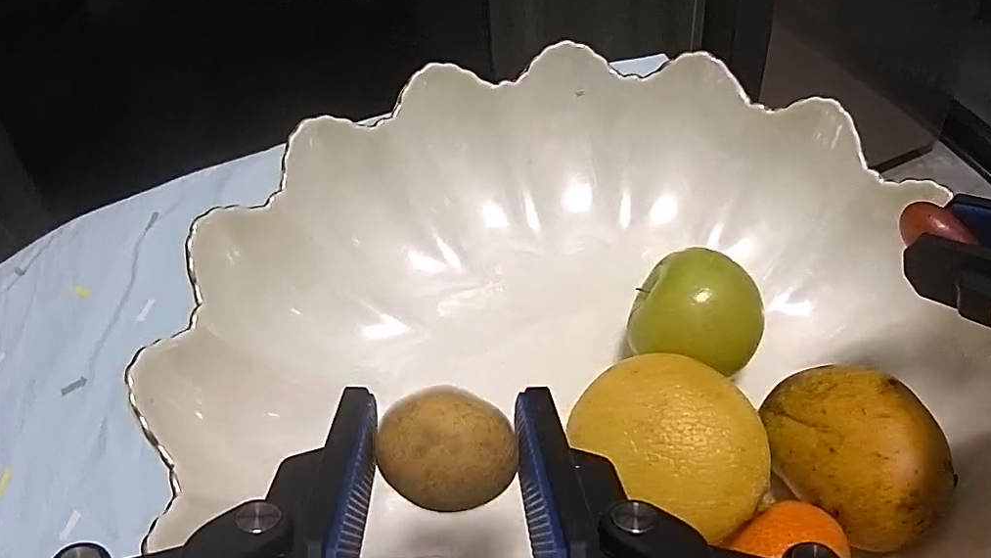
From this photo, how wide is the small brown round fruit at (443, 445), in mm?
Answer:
26
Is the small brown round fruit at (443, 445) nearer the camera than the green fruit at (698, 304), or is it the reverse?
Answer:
small brown round fruit
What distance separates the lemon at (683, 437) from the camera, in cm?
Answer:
13.7
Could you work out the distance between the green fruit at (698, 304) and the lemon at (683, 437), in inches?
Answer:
2.1
